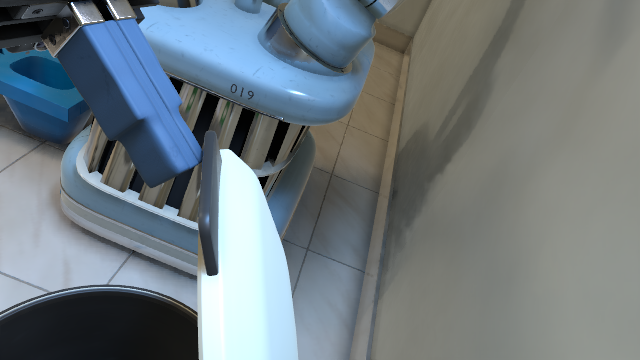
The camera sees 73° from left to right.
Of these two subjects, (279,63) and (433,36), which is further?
(433,36)

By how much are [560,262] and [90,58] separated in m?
0.358

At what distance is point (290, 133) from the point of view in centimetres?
77.2

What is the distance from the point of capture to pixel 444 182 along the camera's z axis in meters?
0.747

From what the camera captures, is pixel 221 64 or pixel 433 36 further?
pixel 433 36

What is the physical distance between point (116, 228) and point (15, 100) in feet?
1.295

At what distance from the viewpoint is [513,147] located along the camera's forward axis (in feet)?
1.748

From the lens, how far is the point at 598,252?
1.037 feet

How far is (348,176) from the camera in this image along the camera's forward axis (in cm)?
132.1

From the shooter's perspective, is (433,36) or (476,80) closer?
(476,80)

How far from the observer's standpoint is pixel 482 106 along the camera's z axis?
0.716 metres

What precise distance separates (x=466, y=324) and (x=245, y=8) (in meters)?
0.648

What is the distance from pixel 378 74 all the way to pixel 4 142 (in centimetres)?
150.9

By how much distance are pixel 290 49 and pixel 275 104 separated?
3.66 inches

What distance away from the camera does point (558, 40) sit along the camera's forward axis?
53.3 cm

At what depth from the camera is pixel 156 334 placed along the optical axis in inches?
18.22

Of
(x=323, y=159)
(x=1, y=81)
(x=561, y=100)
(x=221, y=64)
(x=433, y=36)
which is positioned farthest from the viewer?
(x=433, y=36)

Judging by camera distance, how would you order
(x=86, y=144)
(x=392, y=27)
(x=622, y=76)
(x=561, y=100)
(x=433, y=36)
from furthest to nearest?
(x=392, y=27)
(x=433, y=36)
(x=86, y=144)
(x=561, y=100)
(x=622, y=76)

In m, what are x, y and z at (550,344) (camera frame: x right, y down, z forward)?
(0.172, 0.123, 0.325)

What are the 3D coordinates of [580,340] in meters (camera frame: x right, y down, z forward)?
(0.178, 0.110, 0.298)

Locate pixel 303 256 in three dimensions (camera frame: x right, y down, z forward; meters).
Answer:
(-0.038, 0.177, 1.010)

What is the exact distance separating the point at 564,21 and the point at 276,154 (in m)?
0.471

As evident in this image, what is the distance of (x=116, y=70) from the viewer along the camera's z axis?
0.190 m
